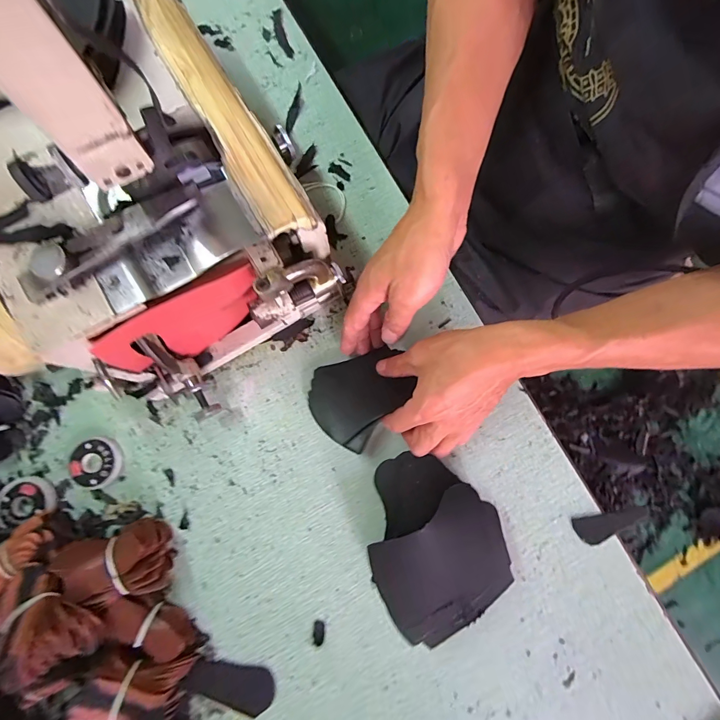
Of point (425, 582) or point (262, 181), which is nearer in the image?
point (262, 181)

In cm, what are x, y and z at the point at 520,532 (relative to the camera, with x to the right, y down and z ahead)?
(15.6, 16.8, 36.4)

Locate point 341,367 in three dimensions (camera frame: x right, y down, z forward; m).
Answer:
(-0.019, 0.007, 0.382)

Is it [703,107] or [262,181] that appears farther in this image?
[262,181]

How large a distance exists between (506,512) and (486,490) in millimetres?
27

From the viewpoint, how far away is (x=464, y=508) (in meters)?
0.323

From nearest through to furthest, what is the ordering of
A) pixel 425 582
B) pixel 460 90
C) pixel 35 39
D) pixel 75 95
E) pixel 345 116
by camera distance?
pixel 35 39 → pixel 75 95 → pixel 460 90 → pixel 425 582 → pixel 345 116

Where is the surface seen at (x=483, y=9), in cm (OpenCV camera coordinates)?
(8.2, -23.3, 24.7)

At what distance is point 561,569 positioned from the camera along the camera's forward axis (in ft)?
1.171

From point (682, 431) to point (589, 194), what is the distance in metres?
1.144

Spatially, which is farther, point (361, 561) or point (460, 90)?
point (361, 561)

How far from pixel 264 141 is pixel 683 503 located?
139.5 centimetres

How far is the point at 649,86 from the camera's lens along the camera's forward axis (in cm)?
20.7

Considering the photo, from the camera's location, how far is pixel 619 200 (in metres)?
0.301

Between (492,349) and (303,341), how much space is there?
0.196 metres

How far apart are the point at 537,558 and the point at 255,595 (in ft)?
0.888

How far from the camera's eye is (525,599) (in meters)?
0.348

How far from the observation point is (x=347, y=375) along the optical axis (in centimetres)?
37.6

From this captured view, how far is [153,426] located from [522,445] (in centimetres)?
37.4

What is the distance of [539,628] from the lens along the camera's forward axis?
0.345 meters

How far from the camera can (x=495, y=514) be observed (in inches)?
12.85

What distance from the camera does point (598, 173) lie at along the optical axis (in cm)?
30.7

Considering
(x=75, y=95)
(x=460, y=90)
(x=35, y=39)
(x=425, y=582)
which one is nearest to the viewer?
(x=35, y=39)
